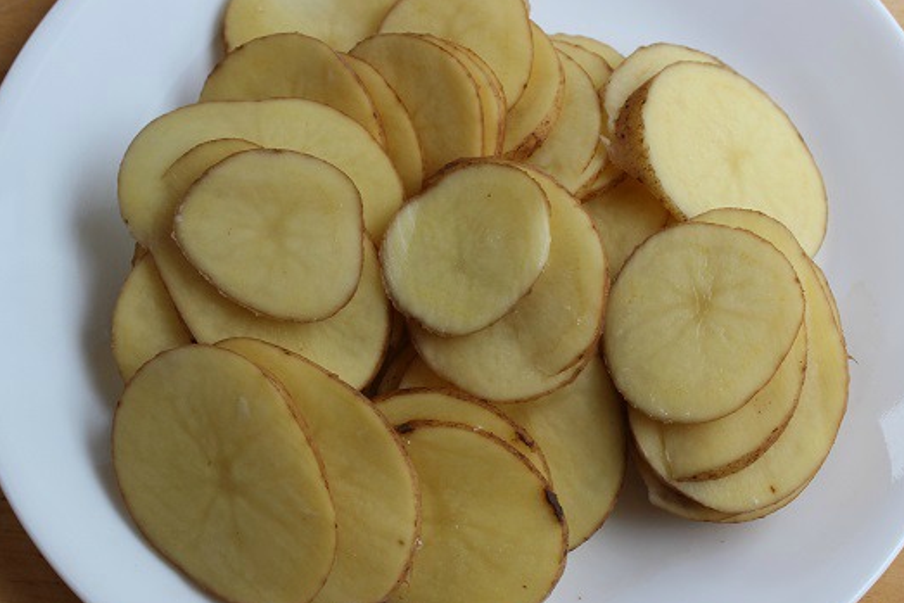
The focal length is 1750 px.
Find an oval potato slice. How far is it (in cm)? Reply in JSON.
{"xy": [350, 477], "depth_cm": 43.5}
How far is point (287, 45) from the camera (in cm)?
48.4
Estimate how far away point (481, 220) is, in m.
0.452
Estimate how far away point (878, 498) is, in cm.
46.9
